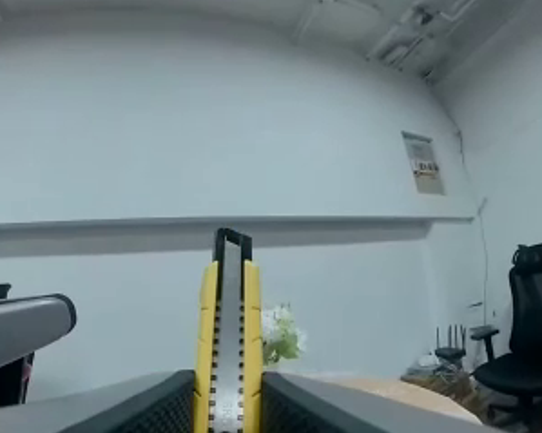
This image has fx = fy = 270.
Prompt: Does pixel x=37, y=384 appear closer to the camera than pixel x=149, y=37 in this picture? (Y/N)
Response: Y

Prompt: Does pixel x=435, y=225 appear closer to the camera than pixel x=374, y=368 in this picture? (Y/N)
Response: N

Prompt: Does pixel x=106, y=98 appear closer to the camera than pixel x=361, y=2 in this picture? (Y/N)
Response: Y

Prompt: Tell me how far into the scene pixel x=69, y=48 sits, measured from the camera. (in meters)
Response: 1.36 meters

